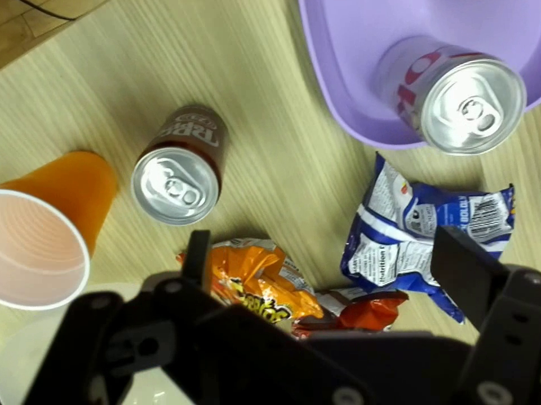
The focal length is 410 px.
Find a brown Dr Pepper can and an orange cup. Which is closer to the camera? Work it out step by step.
Brown Dr Pepper can: at (180, 165), depth ≈ 24.9 cm
Orange cup: at (22, 228), depth ≈ 31.8 cm
Compare the depths: 24.9 < 31.8
Closer to the camera: brown Dr Pepper can
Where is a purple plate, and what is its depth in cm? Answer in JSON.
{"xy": [530, 31], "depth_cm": 30.3}
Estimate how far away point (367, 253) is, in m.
0.33
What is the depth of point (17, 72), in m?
0.33
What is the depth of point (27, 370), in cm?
40.9
